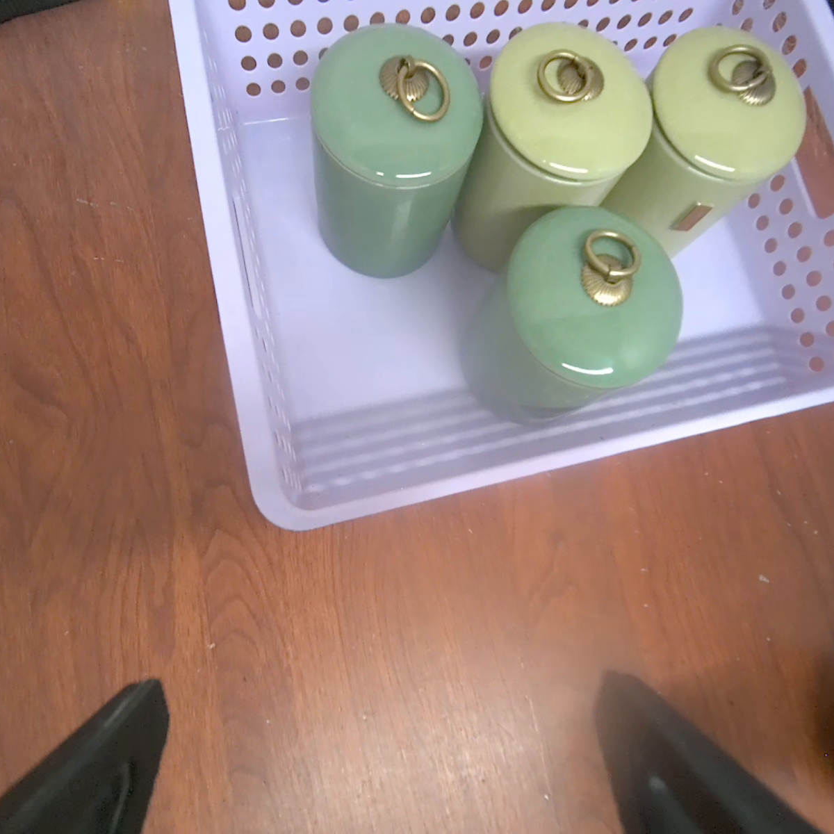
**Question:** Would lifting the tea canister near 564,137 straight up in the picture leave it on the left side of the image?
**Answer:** no

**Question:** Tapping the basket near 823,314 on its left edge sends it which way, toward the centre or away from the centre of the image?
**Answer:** away from the centre

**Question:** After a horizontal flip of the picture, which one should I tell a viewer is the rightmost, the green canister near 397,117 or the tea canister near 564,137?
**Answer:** the green canister

